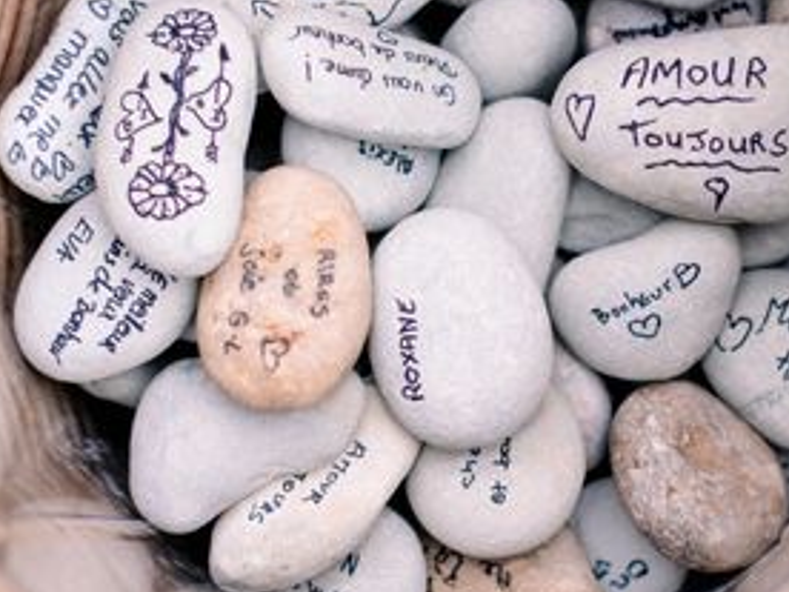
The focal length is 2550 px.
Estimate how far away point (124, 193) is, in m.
0.735
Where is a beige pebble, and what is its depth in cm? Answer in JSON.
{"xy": [287, 293], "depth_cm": 73.6}
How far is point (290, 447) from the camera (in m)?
0.752
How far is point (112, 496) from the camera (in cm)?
78.1
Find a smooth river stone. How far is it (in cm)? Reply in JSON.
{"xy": [713, 121], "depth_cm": 75.4}
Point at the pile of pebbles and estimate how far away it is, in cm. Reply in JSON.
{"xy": [467, 235], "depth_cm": 76.0}
